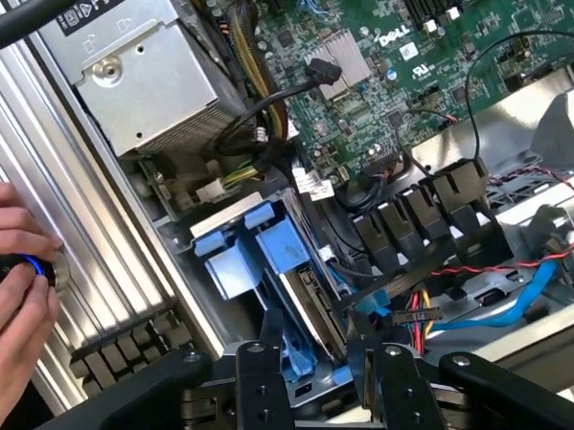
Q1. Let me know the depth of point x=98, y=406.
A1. 0.080 m

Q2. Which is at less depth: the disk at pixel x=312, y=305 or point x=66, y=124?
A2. the disk at pixel x=312, y=305

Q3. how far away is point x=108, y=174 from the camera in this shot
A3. 0.197 m

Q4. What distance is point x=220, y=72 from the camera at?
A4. 0.261 m

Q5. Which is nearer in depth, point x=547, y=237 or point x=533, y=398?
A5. point x=533, y=398

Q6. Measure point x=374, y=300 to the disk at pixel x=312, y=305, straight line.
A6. 0.054 m

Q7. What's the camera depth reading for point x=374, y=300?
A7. 0.175 m

